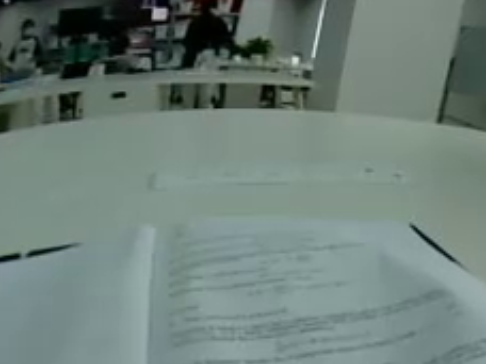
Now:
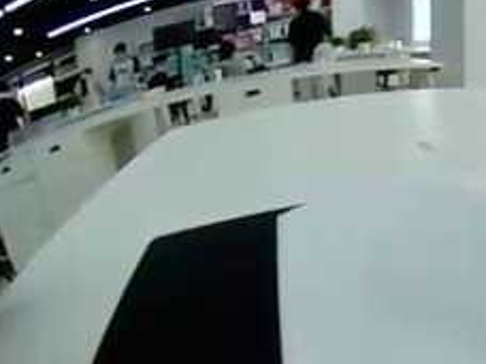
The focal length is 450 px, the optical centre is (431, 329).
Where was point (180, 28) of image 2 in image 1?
[86, 14]
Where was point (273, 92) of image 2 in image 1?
[140, 97]
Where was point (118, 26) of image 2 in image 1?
[36, 2]
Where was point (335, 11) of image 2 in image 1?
[243, 18]
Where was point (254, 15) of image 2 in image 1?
[156, 12]
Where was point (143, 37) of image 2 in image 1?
[52, 18]
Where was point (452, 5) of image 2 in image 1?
[342, 24]
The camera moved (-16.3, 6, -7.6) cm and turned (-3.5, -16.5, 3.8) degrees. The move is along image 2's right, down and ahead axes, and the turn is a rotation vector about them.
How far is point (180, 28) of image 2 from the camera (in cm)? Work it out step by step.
Same point in image 1: (86, 14)
Lens distortion: too large to triangulate
Depth ~ 380.7 cm
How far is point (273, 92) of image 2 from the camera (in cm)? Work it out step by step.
Same point in image 1: (140, 97)
Lens distortion: too large to triangulate
Depth ~ 195.3 cm
